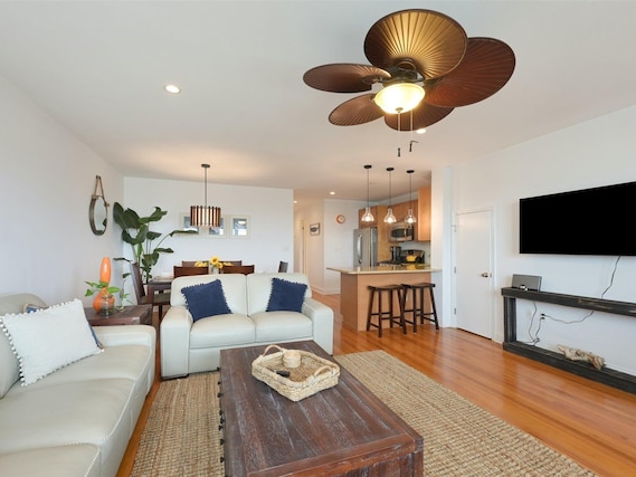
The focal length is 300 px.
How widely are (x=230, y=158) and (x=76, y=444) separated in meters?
3.67

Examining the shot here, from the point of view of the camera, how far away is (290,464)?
1100 mm

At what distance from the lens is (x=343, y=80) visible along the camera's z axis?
5.27ft

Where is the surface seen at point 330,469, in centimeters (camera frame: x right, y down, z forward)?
(5, 85, 110)

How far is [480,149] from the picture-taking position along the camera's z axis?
3.88m

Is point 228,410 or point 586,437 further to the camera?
point 586,437

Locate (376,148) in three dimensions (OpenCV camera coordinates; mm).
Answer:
(750, -1162, 3831)

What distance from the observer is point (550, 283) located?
337cm

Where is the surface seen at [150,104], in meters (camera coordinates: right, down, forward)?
(-1.50, -1.21, 2.73)

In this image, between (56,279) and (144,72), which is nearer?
(144,72)

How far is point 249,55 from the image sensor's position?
2.02 meters

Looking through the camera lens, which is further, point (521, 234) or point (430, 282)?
point (430, 282)

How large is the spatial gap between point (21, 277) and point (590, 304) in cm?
508

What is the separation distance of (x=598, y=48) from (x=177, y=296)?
4.14 metres

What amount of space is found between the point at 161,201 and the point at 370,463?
5922 mm

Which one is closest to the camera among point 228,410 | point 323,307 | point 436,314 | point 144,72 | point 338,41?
point 228,410

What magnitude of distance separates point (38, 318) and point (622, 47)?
158 inches

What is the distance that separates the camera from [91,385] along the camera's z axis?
5.48 feet

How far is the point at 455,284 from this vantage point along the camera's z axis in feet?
15.4

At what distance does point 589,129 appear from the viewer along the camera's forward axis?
301cm

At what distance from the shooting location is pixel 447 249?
477cm

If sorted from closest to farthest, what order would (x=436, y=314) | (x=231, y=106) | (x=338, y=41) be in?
1. (x=338, y=41)
2. (x=231, y=106)
3. (x=436, y=314)

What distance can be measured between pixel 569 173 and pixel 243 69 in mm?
3446
